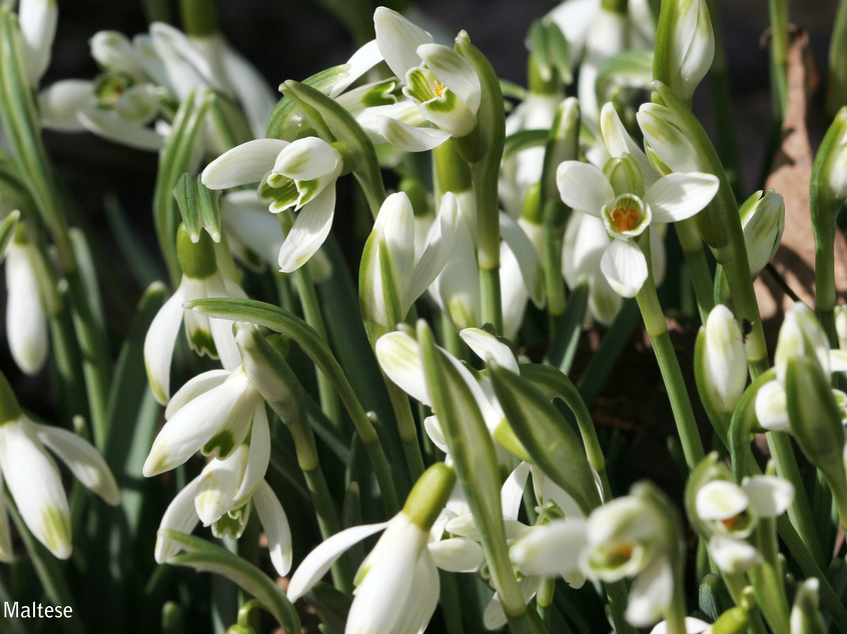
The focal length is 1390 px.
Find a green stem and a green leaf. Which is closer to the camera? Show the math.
Green stem: pixel (670, 371), depth ≈ 20.4 cm
Green leaf: pixel (472, 467), depth ≈ 17.5 cm
Depths: 17.5 < 20.4
Answer: green leaf
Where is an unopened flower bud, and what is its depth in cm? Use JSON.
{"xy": [721, 365], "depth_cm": 19.1}
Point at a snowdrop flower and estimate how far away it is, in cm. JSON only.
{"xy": [31, 470], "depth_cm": 23.5}
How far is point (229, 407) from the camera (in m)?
0.203
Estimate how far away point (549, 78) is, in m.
0.286
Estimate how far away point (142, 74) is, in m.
0.306
